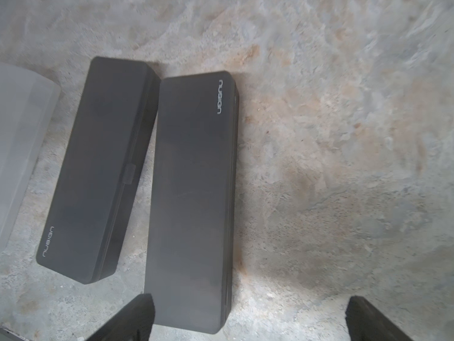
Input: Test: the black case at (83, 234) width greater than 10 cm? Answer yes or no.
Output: No
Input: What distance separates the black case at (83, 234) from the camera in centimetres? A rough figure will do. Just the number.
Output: 19
